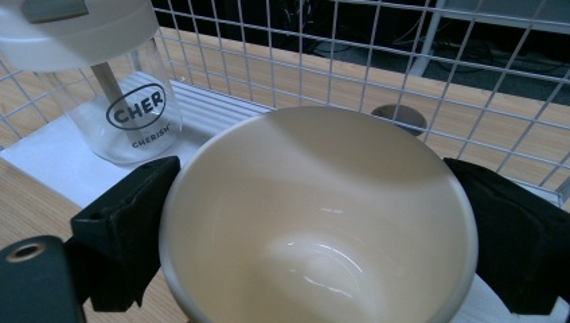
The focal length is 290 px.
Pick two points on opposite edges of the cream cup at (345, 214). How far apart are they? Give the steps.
Actual size ≈ 8.0 cm
Edges: (163, 214), (472, 214)
Size in pixels = 472 − 163 = 309 px
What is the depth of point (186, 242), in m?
0.081
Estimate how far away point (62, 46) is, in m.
0.143
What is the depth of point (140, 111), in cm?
18.8
